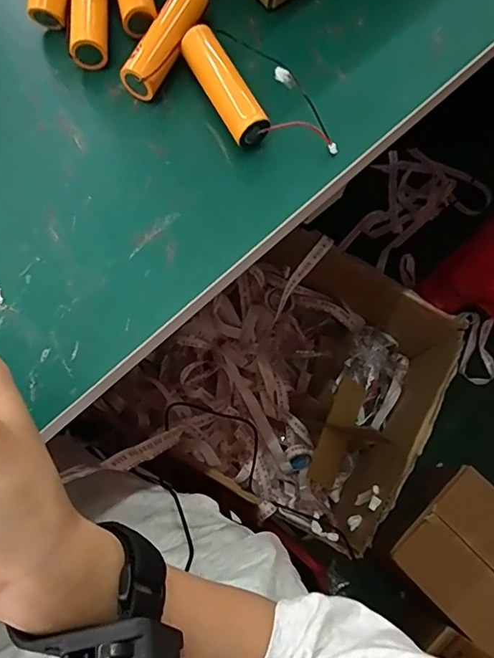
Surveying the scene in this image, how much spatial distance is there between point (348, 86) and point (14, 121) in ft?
0.674

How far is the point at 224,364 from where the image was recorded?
77.6 centimetres

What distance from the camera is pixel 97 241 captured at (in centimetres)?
28.3

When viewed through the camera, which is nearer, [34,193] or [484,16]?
[34,193]

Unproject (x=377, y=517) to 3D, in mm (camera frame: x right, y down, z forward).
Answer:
(176, 255, 628)

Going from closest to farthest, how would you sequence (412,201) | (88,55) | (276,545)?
(88,55)
(276,545)
(412,201)

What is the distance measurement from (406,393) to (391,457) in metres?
0.138

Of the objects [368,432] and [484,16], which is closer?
[484,16]

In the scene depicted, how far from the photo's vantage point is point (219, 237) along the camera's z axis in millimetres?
285

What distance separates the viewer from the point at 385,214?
1.124m

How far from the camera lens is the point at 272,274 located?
829mm

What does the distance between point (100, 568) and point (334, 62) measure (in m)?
0.319

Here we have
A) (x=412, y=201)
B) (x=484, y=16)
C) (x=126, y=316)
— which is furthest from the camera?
(x=412, y=201)

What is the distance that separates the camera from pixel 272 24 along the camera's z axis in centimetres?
33.1

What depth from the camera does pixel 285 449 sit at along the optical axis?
2.684 feet

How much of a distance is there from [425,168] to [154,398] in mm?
820

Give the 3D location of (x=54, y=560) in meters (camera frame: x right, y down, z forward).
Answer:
(-0.066, 0.079, 0.154)

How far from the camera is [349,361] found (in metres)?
0.787

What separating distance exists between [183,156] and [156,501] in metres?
0.315

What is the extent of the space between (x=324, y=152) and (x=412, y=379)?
1.959 feet

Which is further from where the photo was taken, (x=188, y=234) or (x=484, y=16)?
(x=484, y=16)

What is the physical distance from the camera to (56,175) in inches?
11.48

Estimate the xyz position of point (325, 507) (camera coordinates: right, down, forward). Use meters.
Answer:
(0.138, 0.314, 0.814)
